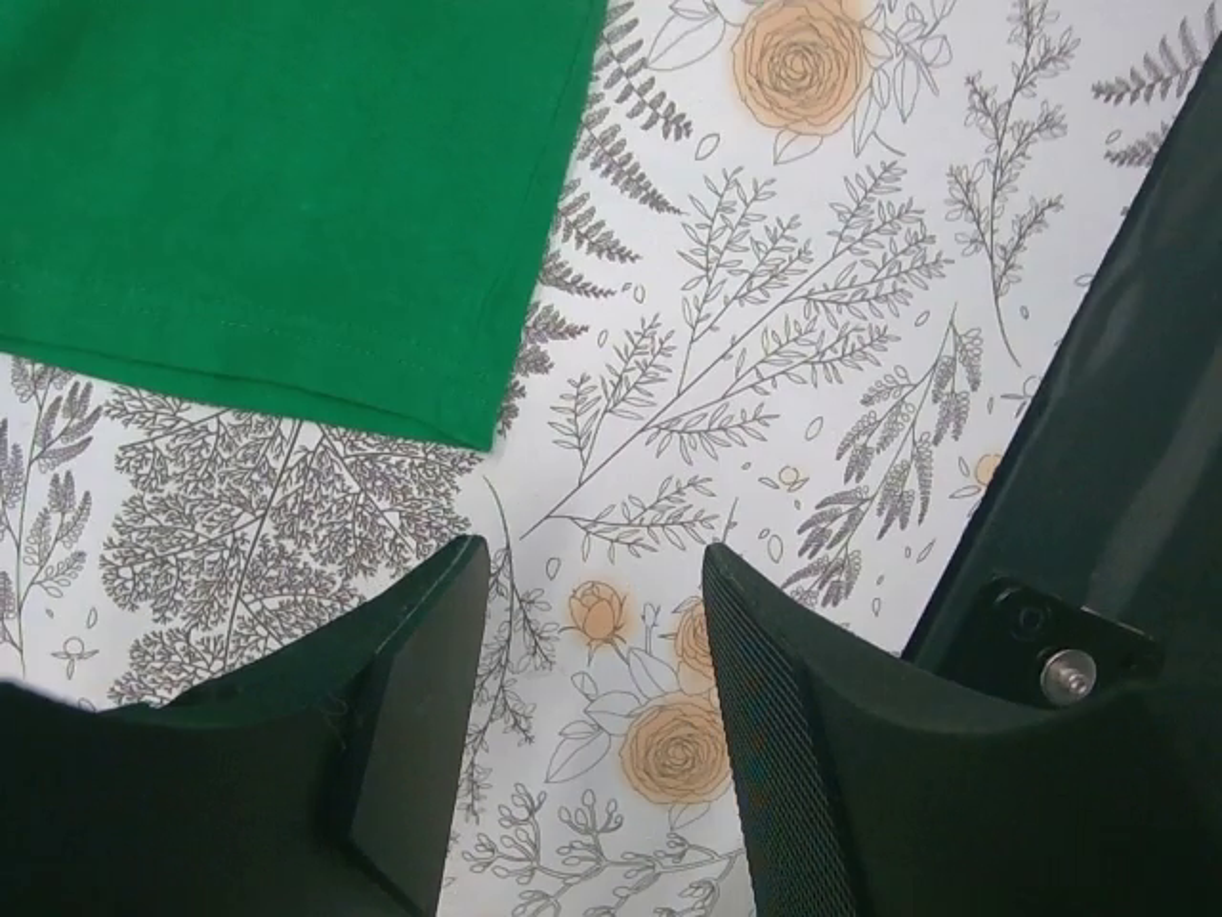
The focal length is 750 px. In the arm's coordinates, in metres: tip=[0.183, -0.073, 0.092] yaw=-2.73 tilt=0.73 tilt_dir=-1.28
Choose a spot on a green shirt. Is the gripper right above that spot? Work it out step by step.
Green shirt: pixel (277, 205)
Spot straight below the gripper: (564, 485)
Error right in the picture ≈ -0.079 m
Error up in the picture ≈ 0.079 m
Picture right, in the arm's axes = (cos(yaw), sin(yaw)) = (cos(-2.73), sin(-2.73)) = (-0.916, -0.400)
Picture up, in the arm's axes = (-sin(yaw), cos(yaw)) = (0.400, -0.916)
Move = error right * picture right + error up * picture up = -0.079 * (-0.916, -0.400) + 0.079 * (0.400, -0.916) = (0.104, -0.041) m
New position = tip + move = (0.183, -0.073) + (0.104, -0.041) = (0.287, -0.114) m
Length of the move = sqrt(0.104^2 + (-0.041)^2) = 0.112 m
Lined up (within 0.02 m)? 0.112 >= 0.02, so no
